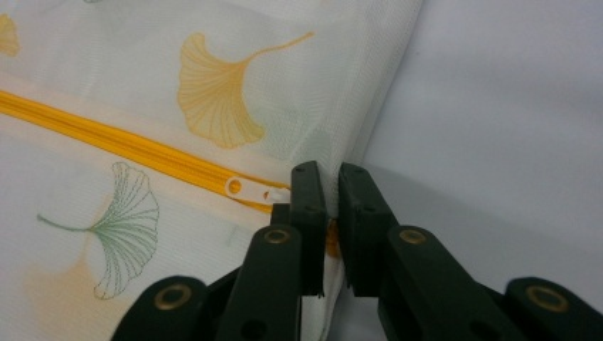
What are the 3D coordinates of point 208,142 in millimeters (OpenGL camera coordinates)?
(-39, 12, -131)

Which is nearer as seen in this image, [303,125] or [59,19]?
[303,125]

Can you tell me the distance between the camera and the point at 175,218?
125mm

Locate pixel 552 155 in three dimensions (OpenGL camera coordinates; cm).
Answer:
(9.1, 0.5, -11.1)

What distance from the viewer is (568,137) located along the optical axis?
11.1cm

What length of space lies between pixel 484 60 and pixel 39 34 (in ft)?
0.767

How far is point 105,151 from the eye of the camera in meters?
0.145

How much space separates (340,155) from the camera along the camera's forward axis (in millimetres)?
108

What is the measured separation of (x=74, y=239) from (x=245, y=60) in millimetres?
109

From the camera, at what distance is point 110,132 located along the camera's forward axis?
14.7 cm

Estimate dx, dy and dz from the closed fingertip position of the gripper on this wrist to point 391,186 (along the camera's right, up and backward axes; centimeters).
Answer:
(2.7, 0.0, -1.1)

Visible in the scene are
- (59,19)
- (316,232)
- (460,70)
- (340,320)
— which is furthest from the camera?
(59,19)

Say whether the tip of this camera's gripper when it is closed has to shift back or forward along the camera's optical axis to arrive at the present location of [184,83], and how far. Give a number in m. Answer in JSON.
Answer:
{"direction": "forward", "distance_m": 0.032}

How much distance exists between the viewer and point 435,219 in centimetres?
11.6

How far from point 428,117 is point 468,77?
0.89 inches

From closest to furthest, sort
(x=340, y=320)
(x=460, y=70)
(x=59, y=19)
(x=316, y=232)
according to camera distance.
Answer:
(x=316, y=232)
(x=340, y=320)
(x=460, y=70)
(x=59, y=19)

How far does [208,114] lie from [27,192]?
0.343 ft

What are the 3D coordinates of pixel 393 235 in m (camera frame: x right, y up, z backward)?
(0.021, -0.015, -0.070)

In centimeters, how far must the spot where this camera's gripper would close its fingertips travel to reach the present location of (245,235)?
3.5

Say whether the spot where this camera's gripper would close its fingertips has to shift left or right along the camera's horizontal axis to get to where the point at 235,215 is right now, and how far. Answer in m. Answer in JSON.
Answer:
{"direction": "left", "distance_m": 0.034}

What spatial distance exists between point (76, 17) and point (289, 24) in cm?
12.9

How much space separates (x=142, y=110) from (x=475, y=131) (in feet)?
0.479

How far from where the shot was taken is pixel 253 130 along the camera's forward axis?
0.417 feet

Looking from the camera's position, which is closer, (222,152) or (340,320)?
(340,320)

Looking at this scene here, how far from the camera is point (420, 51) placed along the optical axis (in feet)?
0.418

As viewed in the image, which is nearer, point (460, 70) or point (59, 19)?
point (460, 70)

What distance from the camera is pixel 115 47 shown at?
16.4 cm
